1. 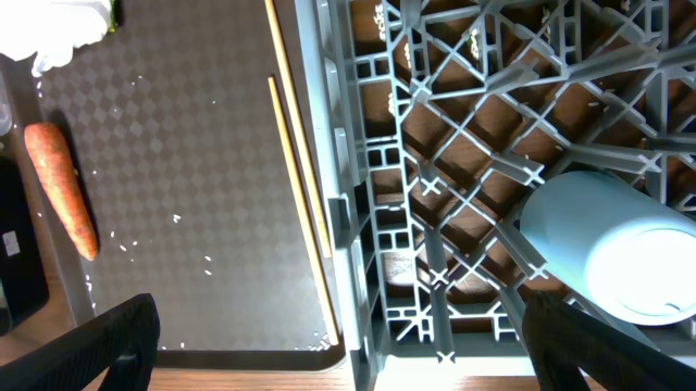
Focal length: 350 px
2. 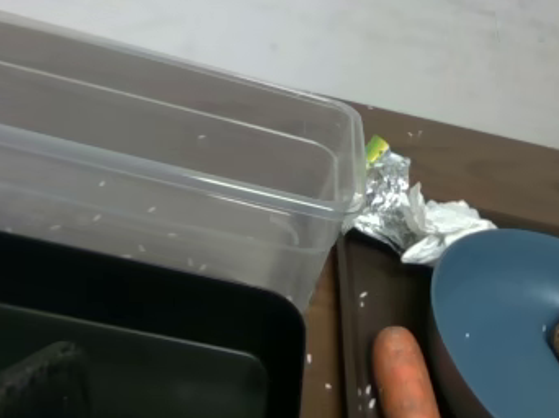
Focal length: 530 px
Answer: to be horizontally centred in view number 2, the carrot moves left.
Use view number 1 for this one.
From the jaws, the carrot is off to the left as seen in the photo.
